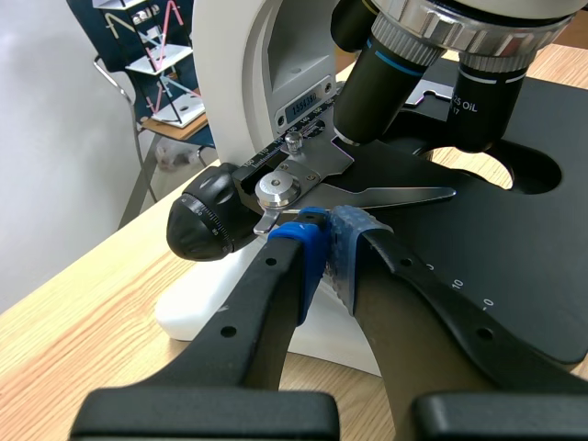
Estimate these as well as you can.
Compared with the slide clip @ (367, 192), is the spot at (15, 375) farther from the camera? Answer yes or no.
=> Yes.
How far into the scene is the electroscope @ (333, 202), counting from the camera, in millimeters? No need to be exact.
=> Not in this picture.
